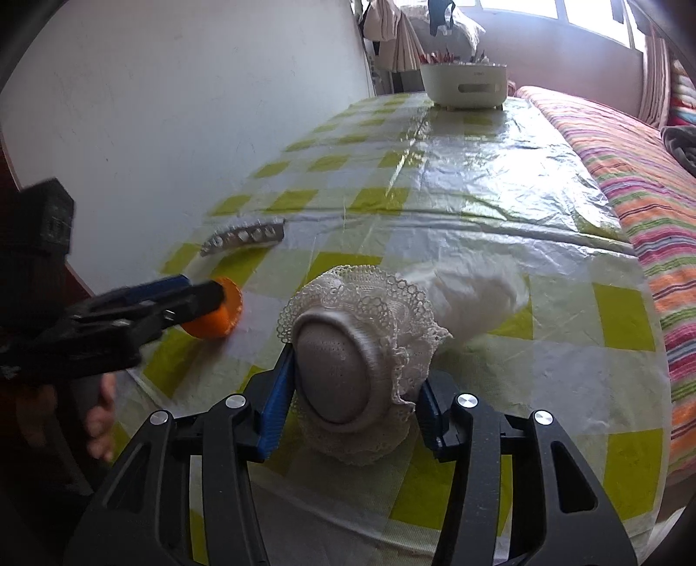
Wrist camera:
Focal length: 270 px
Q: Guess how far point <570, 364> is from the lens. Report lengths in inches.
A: From where the picture was taken, point <570, 364> is about 4.3 inches away.
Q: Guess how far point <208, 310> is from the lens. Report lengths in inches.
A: From where the picture was taken, point <208, 310> is about 5.4 inches away.
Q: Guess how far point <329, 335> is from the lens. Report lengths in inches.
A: From where the picture was taken, point <329, 335> is about 3.9 inches away.
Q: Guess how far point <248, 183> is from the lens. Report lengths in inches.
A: From where the picture was taken, point <248, 183> is about 15.9 inches away.
